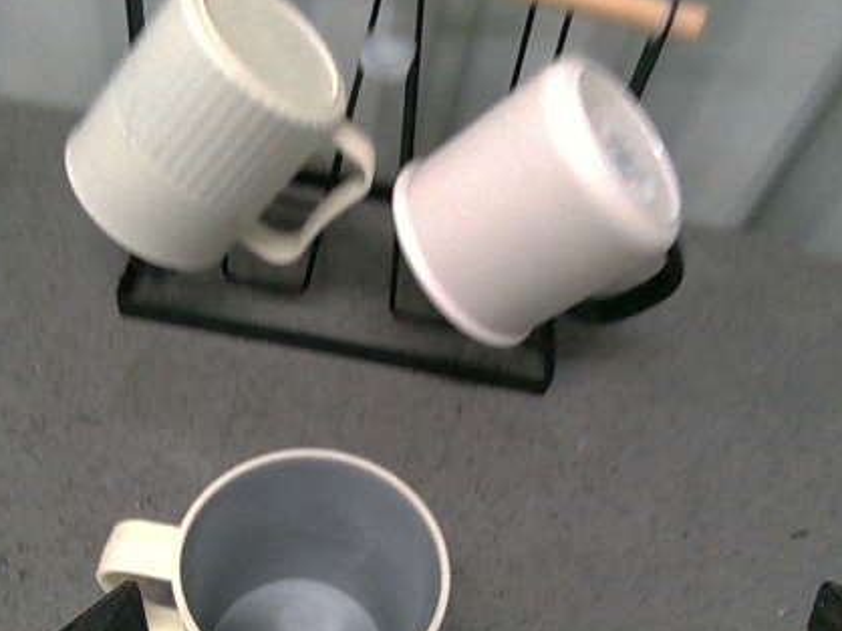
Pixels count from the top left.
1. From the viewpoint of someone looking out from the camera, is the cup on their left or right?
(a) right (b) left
b
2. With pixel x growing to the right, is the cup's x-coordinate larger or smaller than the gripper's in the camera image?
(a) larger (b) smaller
b
